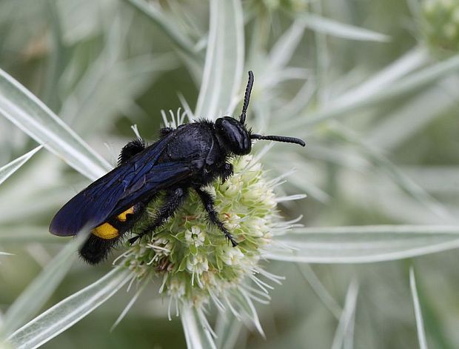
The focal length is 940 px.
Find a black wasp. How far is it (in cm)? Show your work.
Position in the image: (156, 178)
Edges: (61, 236), (294, 138)
Apparent span = sqrt((294 - 61)^2 + (236 - 138)^2) = 253 px
True span: about 2.5 cm
Distance = focal length * true span / apparent span = 940 * 2.5 / 253 = 9.3 cm
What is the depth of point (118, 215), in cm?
8.9
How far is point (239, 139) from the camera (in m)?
0.094
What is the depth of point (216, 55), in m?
0.105
